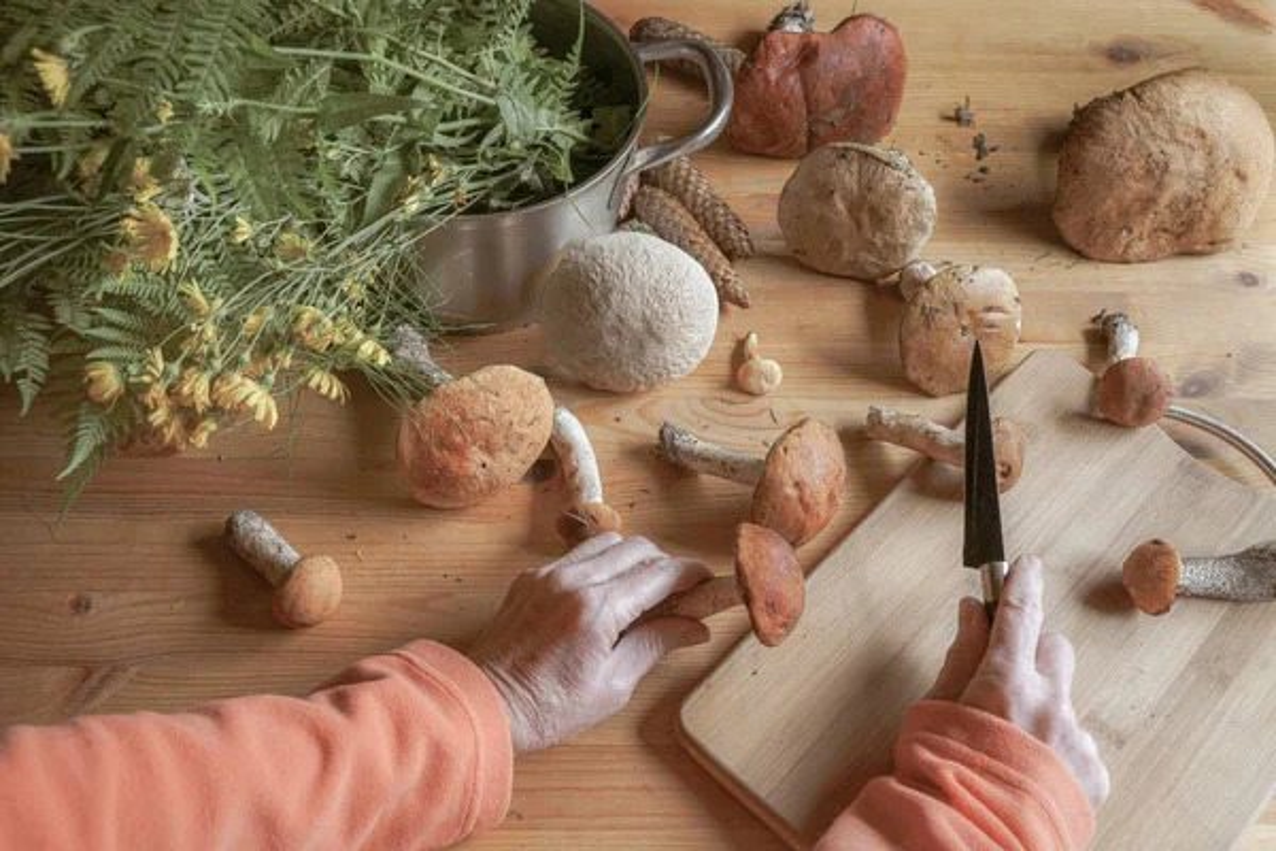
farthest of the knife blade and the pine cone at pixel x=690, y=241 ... the pine cone
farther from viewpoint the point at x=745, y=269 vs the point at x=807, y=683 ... the point at x=745, y=269
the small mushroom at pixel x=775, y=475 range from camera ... 102.9 cm
